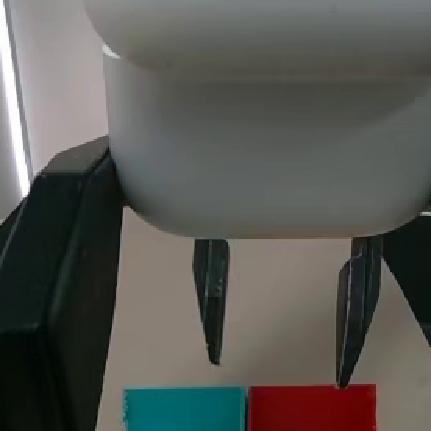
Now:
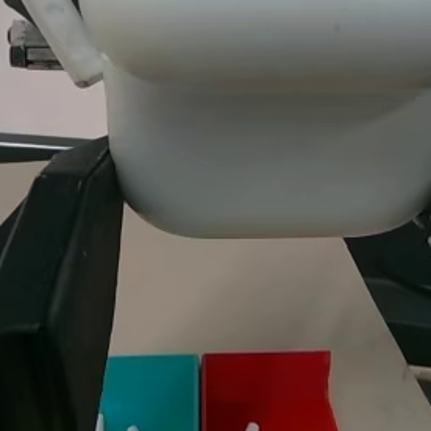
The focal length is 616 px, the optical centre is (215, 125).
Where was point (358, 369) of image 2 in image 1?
[408, 404]
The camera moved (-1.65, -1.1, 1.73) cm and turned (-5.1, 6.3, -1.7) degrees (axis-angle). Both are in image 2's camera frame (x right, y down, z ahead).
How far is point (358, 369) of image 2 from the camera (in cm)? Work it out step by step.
Same point in image 1: (408, 404)
Lens distortion: too large to triangulate
Depth ≈ 35.2 cm
